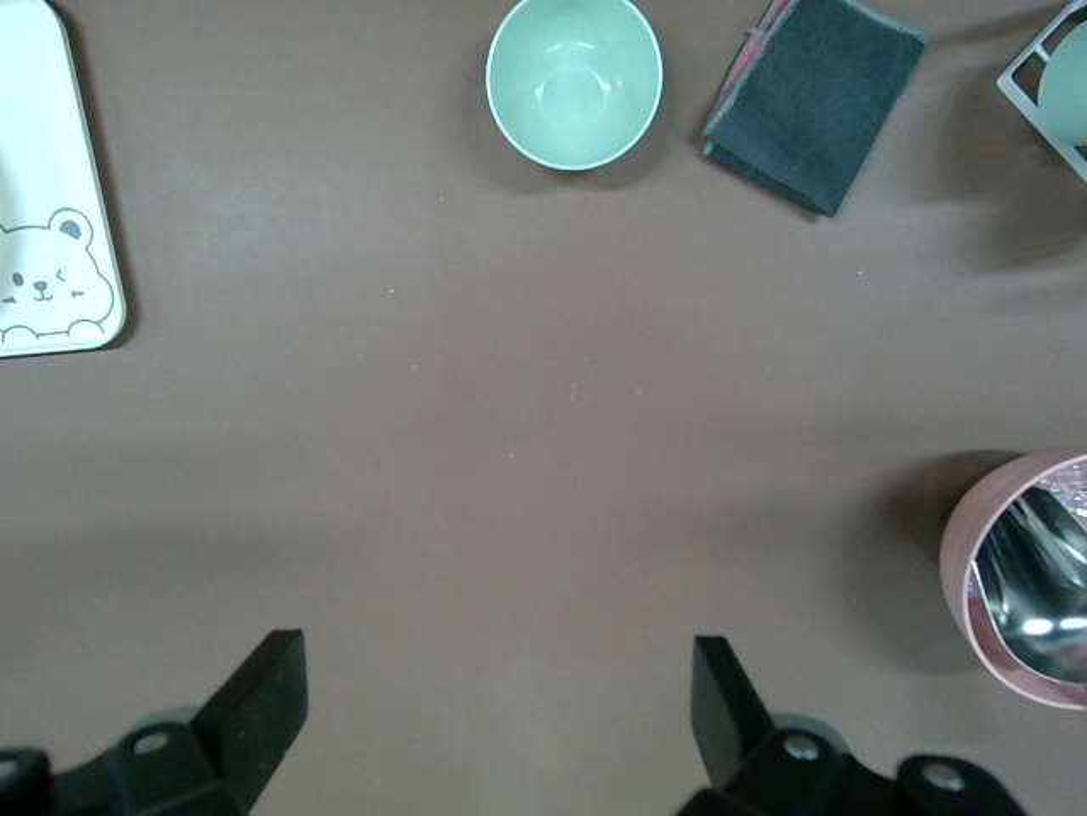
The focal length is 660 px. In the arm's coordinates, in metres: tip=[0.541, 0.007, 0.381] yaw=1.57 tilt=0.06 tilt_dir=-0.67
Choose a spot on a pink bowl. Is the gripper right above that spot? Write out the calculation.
Pink bowl: pixel (991, 497)
Spot straight below the gripper: (546, 409)
Gap right in the image ~ 0.320 m
Gap up in the image ~ -0.056 m
Image right, in the arm's axes = (cos(yaw), sin(yaw)) = (cos(1.57), sin(1.57)) = (0.001, 1.000)
Image up, in the arm's axes = (-sin(yaw), cos(yaw)) = (-1.000, 0.001)
Move = gap right * image right + gap up * image up = 0.320 * (0.001, 1.000) + (-0.056) * (-1.000, 0.001) = (0.056, 0.320) m
New position = tip + move = (0.541, 0.007) + (0.056, 0.320) = (0.597, 0.327) m
Length of the move = sqrt(0.056**2 + 0.320**2) = 0.325 m
Lined up (within 0.02 m)? 0.325 >= 0.02, so no
